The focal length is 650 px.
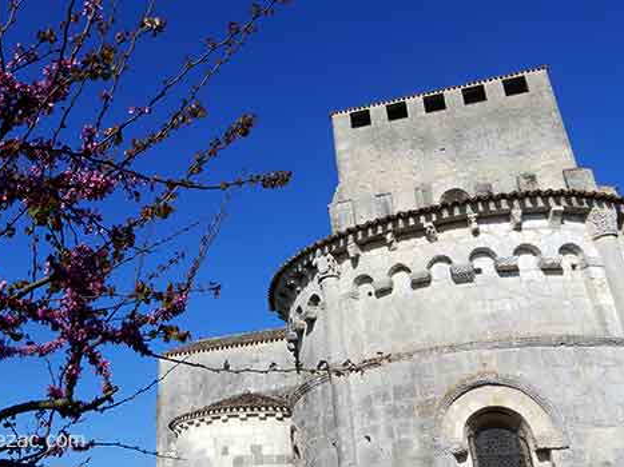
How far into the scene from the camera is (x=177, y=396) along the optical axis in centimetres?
3165

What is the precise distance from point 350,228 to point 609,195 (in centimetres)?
570

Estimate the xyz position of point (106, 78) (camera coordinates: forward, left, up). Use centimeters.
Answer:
(517, 166, 125)

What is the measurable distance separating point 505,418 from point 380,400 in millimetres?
2501

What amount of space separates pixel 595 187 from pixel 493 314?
6.04 metres

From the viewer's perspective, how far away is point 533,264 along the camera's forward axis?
14268 mm

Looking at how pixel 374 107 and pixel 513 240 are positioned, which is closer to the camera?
pixel 513 240

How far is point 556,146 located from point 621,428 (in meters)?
9.67

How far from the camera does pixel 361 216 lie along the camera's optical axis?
18686 millimetres

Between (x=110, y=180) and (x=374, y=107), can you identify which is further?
(x=374, y=107)

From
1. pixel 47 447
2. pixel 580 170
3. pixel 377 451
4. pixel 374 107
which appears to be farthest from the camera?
pixel 374 107

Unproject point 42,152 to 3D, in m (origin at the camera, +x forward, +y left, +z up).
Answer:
(5.28, 2.23, 0.67)

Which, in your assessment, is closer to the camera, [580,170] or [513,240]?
[513,240]

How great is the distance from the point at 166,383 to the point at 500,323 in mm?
22332

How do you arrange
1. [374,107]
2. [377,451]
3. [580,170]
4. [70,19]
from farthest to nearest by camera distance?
[374,107] > [580,170] > [377,451] > [70,19]

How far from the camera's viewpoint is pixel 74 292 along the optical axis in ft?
18.9

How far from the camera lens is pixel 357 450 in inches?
542

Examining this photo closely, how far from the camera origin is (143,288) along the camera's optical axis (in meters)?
5.85

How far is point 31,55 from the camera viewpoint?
499 centimetres

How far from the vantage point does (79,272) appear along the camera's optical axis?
5.65 m

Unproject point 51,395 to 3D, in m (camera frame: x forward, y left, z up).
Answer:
(6.23, 2.54, -1.58)

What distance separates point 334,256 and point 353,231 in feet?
2.96

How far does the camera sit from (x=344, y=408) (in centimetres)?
1423
